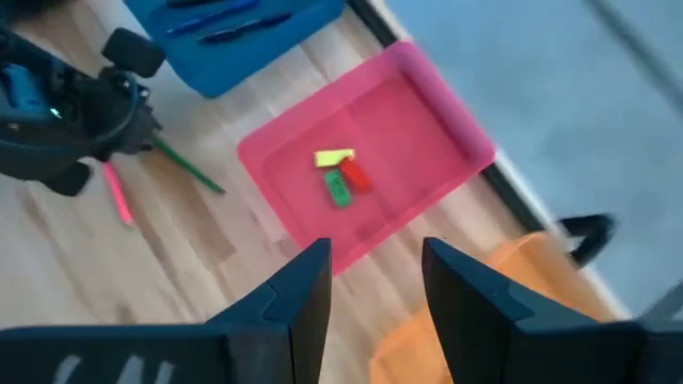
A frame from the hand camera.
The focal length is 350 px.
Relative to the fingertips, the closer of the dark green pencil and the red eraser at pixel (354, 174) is the red eraser.
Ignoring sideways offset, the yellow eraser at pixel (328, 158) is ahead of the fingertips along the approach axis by 34.5 centimetres.
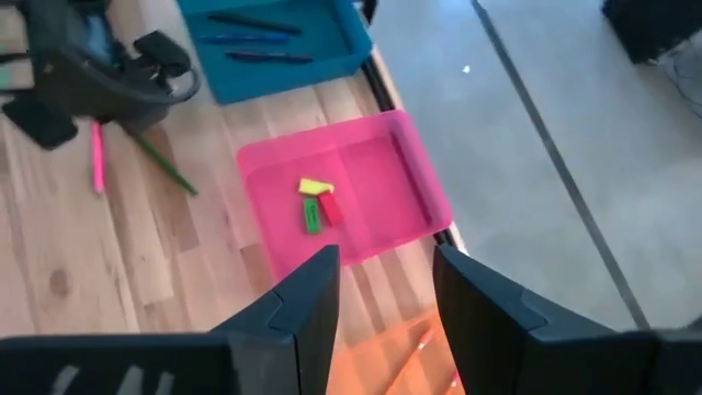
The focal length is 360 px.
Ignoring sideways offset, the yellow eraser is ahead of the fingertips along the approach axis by 39.1 centimetres.
